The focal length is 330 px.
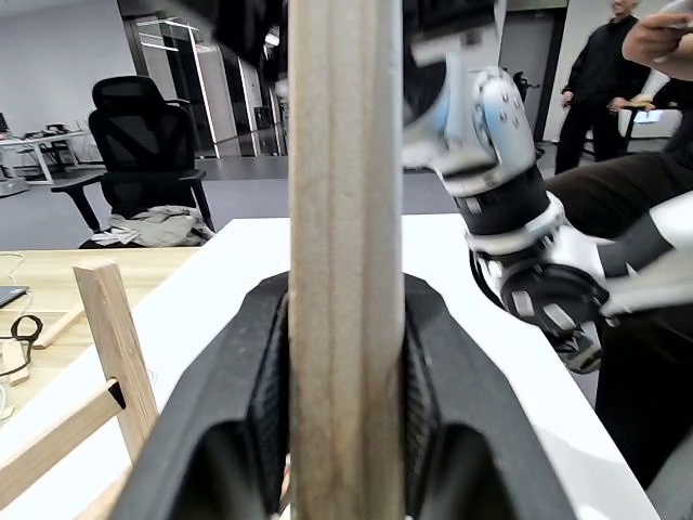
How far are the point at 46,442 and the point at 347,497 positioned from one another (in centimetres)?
25.5

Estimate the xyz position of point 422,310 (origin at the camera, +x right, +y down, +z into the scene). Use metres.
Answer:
(0.017, 0.009, 0.071)

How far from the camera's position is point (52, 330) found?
59.7cm

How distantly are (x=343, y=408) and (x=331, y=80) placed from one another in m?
0.067

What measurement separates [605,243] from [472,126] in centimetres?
14.9

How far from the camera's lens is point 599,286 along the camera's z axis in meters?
0.238

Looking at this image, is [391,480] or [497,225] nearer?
[391,480]

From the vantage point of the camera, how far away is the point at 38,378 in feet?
1.626

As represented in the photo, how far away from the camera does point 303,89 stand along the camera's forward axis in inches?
2.69

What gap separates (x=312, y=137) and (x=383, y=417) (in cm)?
5.9

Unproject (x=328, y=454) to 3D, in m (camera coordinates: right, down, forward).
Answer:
(-0.003, 0.036, 0.065)

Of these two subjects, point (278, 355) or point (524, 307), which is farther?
point (524, 307)

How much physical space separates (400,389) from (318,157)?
5.0cm

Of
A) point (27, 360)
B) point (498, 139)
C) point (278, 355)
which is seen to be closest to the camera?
point (278, 355)

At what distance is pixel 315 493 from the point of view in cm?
6.5

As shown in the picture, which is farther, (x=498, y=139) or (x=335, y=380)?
(x=498, y=139)

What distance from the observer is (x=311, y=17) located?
0.068 m

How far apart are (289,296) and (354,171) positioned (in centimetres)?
2.9

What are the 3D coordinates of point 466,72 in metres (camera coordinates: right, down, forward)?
(0.067, -0.110, 0.183)

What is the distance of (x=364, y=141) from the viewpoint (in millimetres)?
68

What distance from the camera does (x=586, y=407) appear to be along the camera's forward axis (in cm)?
40.4

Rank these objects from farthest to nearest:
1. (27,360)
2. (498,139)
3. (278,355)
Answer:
1. (27,360)
2. (498,139)
3. (278,355)

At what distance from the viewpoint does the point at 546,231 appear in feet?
0.787
